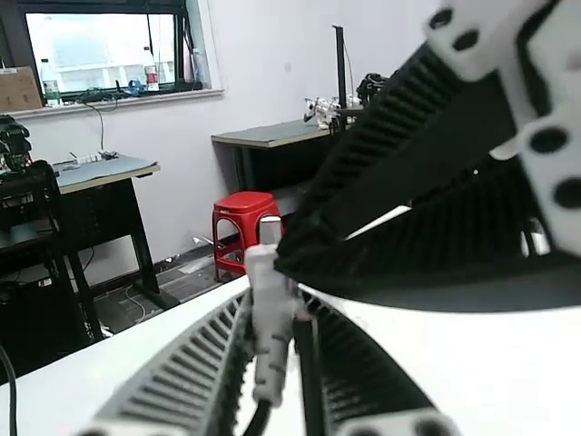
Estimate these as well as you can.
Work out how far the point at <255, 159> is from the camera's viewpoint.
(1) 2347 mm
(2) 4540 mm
(1)
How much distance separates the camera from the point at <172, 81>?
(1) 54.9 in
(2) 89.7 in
(2)
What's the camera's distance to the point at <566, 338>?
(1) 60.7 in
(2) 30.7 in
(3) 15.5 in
(3)
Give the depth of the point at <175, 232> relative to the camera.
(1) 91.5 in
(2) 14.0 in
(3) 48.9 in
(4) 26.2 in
(1)
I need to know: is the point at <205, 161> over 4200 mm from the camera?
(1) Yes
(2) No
(2)
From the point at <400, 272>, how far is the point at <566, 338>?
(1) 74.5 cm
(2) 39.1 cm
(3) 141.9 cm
(2)
